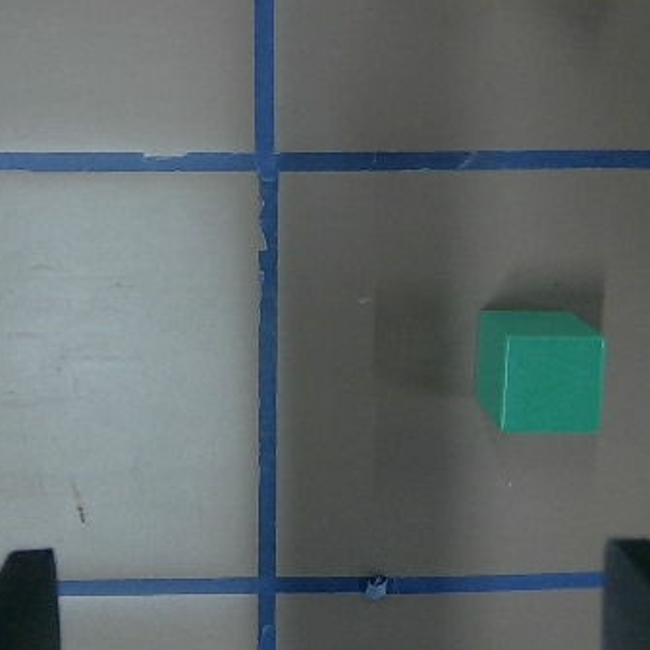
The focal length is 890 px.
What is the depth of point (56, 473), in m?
0.487
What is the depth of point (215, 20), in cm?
44.4
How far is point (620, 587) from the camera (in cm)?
13.8
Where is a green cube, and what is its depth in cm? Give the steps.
Position in the image: (539, 359)
Opposite edges: (477, 371), (602, 371)
Span in the image = 602 - 477 = 125 px
True span ≈ 6.2 cm
Distance from the camera = focal length * true span / span in the image = 890 * 6.2 / 125 = 44.1 cm
